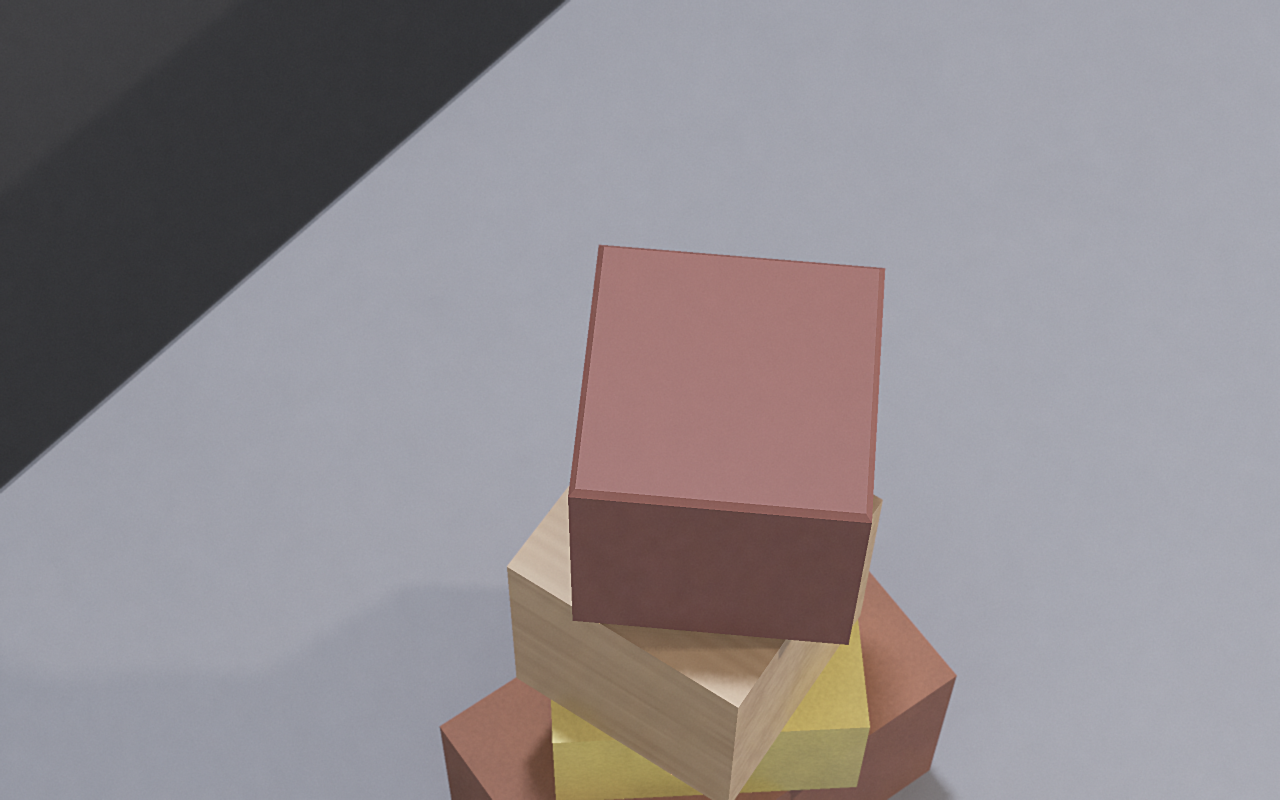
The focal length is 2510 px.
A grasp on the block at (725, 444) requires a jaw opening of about 1.6 inches.
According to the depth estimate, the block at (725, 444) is 13.7 inches from the camera.
